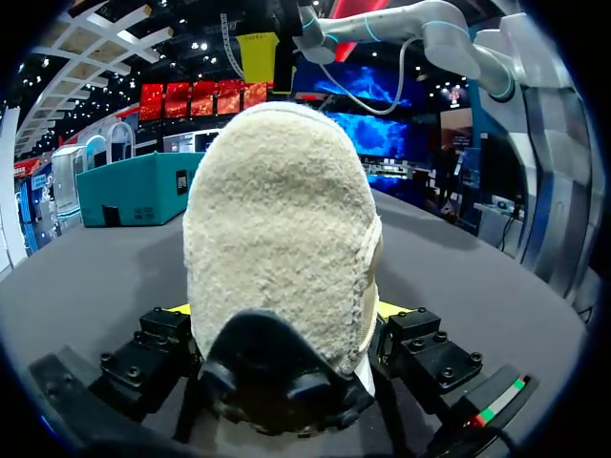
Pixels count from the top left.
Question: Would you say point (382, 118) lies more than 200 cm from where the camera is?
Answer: yes

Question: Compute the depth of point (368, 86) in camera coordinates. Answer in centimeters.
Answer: 228.7 cm

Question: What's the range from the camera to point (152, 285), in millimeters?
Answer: 158 mm

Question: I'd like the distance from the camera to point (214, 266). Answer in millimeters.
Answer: 58 mm

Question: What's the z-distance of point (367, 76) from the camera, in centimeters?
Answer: 223.1 cm

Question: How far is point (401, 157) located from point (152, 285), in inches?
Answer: 127.1 in

